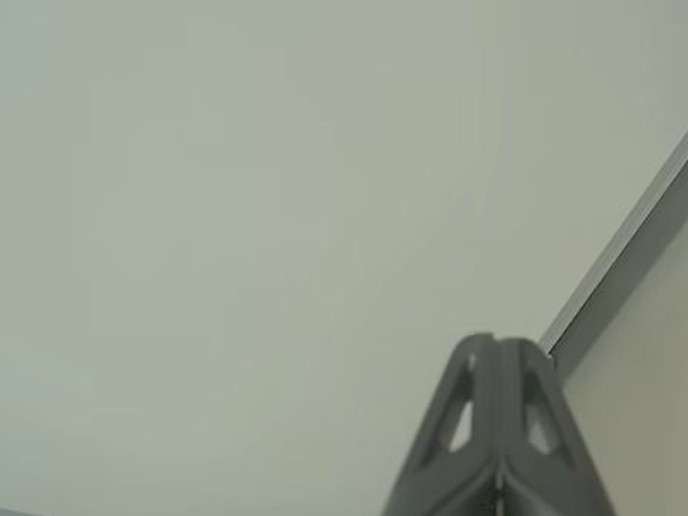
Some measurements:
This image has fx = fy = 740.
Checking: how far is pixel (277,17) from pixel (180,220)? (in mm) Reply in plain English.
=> The segment joining pixel (277,17) and pixel (180,220) has a length of 213mm.
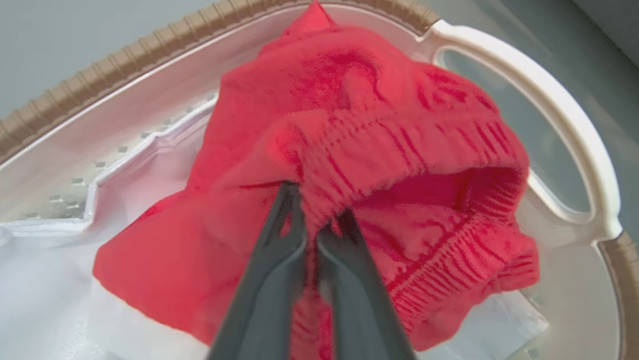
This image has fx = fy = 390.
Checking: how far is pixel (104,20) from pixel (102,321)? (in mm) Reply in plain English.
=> The segment joining pixel (104,20) and pixel (102,321) has a length of 233mm.
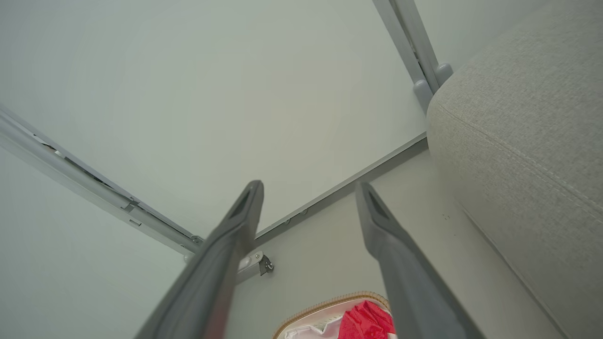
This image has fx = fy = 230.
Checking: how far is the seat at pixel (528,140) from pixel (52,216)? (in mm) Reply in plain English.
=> The segment joining the seat at pixel (528,140) and pixel (52,216) has a length of 943mm.
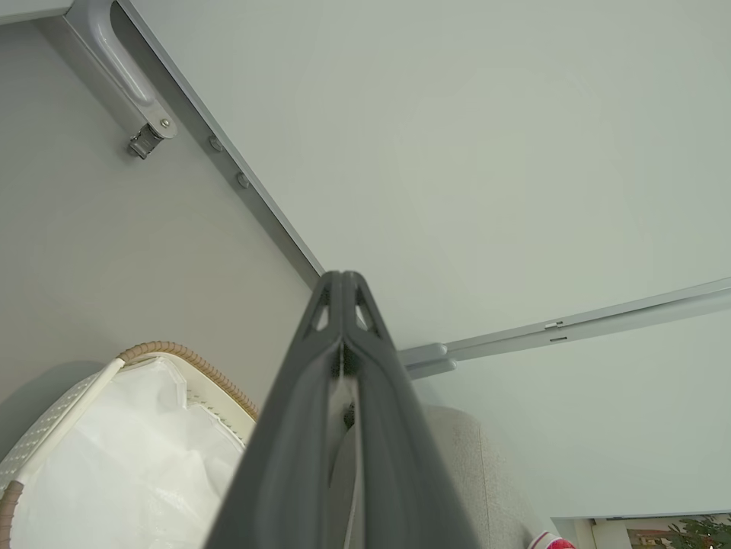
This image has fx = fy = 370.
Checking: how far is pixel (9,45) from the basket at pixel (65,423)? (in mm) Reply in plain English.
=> The segment joining pixel (9,45) and the basket at pixel (65,423) has a length of 519mm.
